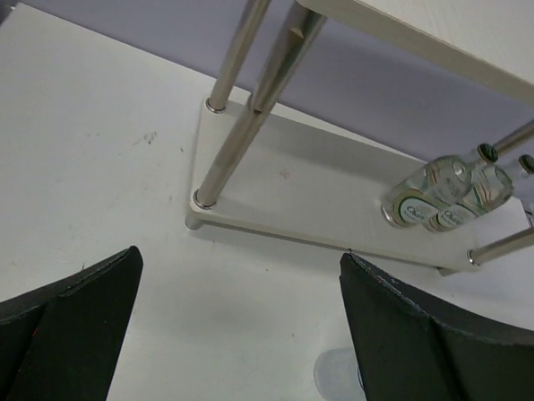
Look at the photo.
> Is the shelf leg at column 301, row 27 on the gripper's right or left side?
right
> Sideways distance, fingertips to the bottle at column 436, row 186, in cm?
right 24.3
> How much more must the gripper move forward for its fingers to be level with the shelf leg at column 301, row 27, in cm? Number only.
15.9
